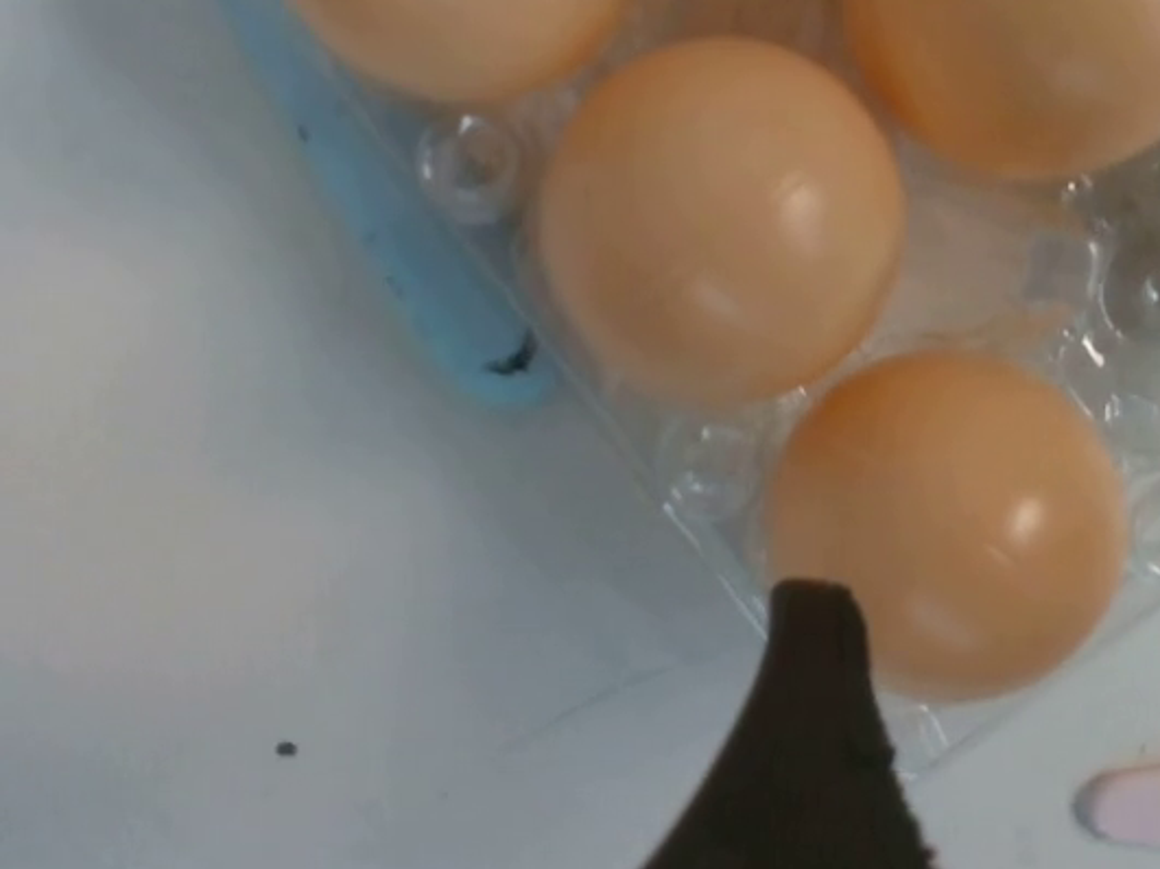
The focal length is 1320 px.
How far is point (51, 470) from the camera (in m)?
0.216
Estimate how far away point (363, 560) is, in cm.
21.8
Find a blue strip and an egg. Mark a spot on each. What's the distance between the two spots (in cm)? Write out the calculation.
Blue strip: at (405, 269), depth ≈ 20.0 cm
Egg: at (947, 522), depth ≈ 14.8 cm
Offset in the image plane ≈ 7.9 cm
Depth offset = 20.0 - 14.8 = 5.2 cm
Distance = sqrt(offset in the image plane^2 + depth offset^2) = sqrt(7.9^2 + 5.2^2) = 9.5 cm
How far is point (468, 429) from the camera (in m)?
0.214
